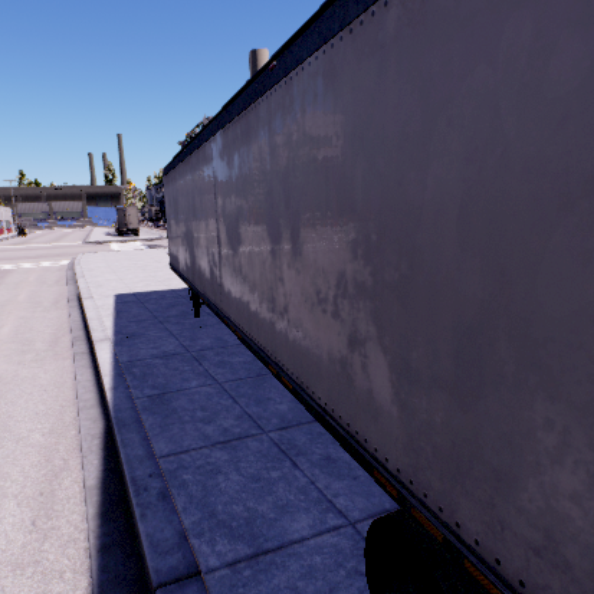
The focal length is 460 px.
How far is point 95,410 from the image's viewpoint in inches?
249

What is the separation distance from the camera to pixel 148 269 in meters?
20.9

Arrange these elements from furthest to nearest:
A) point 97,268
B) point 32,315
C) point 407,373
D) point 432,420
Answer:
1. point 97,268
2. point 32,315
3. point 407,373
4. point 432,420

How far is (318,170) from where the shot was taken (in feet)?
10.6

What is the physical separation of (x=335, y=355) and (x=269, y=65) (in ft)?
8.53

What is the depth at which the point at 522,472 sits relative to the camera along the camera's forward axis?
5.78 ft

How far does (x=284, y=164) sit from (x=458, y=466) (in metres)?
2.68

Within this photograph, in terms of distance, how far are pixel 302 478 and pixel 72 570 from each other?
6.86ft

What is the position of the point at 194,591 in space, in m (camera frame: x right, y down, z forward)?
(-0.69, 1.99, 2.97)

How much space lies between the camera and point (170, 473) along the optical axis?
4403 mm

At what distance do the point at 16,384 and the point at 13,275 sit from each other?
58.4 ft

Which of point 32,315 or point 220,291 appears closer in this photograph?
point 220,291

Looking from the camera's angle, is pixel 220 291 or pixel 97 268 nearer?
pixel 220 291

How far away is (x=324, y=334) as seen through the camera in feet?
11.1

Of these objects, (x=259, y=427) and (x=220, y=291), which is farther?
(x=220, y=291)

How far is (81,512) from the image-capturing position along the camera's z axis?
421 centimetres

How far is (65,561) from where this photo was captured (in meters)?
3.59

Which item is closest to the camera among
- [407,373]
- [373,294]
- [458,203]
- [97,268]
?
[458,203]

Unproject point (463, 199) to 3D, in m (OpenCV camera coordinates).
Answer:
(0.67, -0.39, 1.94)

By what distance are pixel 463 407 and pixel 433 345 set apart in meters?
0.31

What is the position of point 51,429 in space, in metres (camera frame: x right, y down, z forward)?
(-3.32, 1.79, 5.91)

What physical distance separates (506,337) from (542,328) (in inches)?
6.5

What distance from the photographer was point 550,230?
158cm
